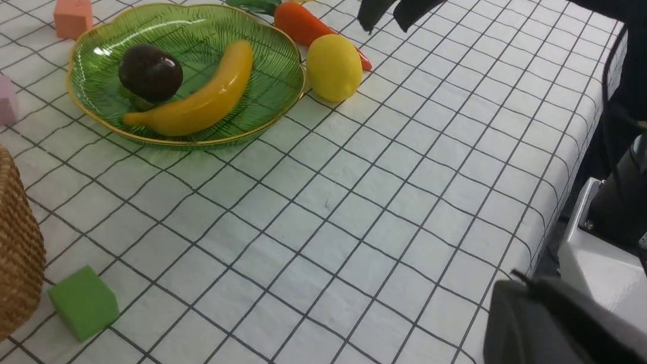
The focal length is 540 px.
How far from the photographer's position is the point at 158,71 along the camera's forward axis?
54.7 centimetres

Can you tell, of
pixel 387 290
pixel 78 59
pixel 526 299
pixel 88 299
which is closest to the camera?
pixel 526 299

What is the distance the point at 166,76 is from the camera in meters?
0.554

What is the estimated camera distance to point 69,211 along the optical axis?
491mm

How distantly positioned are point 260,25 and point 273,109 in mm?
117

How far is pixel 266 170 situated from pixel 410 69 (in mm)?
279

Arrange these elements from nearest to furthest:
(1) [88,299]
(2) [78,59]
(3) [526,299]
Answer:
(3) [526,299], (1) [88,299], (2) [78,59]

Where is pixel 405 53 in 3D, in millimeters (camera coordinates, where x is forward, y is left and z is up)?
(752, -114, 180)

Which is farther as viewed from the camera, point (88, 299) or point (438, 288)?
point (438, 288)

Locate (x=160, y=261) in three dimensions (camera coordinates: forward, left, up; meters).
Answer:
(0.468, 0.142, -0.069)

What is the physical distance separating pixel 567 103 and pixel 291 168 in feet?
1.293

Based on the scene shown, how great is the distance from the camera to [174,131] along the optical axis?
54.1 cm

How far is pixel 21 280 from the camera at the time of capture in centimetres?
38.5

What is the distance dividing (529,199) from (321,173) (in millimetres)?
225

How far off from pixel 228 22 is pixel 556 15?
55.2 centimetres

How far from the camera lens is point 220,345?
422 mm

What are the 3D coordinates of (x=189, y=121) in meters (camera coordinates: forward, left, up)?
(0.539, 0.134, 0.061)

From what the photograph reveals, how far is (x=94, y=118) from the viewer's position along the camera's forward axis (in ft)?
1.859

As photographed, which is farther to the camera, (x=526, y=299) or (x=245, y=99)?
(x=245, y=99)

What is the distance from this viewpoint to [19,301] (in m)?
0.392

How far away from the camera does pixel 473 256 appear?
51.7 centimetres

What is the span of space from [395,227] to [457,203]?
0.080 metres

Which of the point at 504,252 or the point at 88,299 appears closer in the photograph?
the point at 88,299
